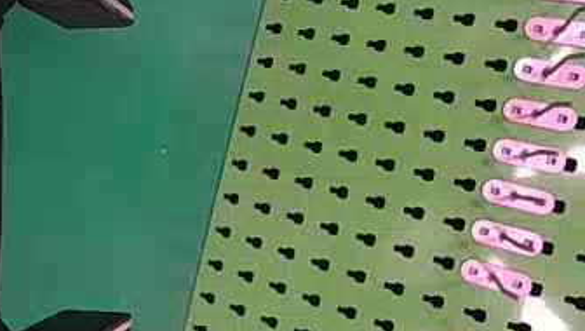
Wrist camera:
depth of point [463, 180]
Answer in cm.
approx. 49.6 cm
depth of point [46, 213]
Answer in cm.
approx. 33.1 cm
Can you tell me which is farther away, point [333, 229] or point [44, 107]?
point [333, 229]
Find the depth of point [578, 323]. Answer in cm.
approx. 42.3 cm
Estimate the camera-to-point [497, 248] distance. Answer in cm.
approx. 45.8 cm
